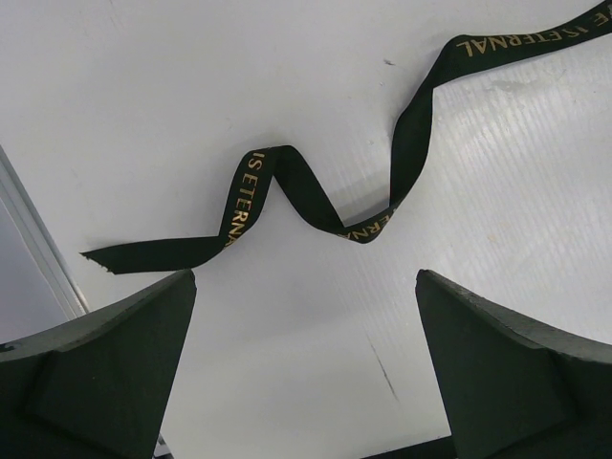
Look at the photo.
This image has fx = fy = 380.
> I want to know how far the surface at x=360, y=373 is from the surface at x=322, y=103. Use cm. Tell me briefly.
Close to 20.4 cm.
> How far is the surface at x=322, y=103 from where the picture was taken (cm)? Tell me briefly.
Estimated at 24.7 cm.
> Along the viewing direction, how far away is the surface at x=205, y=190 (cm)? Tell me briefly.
27.7 cm or so.
